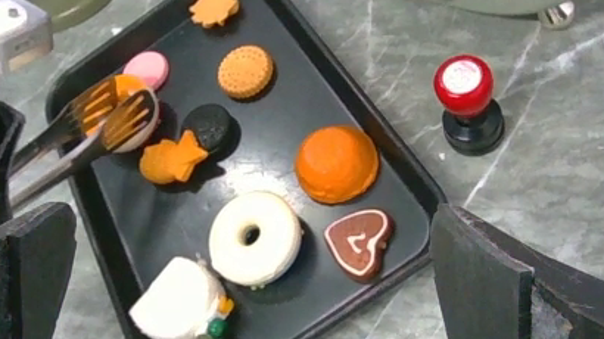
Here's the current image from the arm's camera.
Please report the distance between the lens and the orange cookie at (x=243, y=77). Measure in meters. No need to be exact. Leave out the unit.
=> 0.54
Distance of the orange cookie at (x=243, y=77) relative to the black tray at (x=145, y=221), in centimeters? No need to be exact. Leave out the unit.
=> 14
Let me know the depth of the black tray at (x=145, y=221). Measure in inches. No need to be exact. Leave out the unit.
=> 21
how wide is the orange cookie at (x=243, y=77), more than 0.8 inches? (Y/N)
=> Y
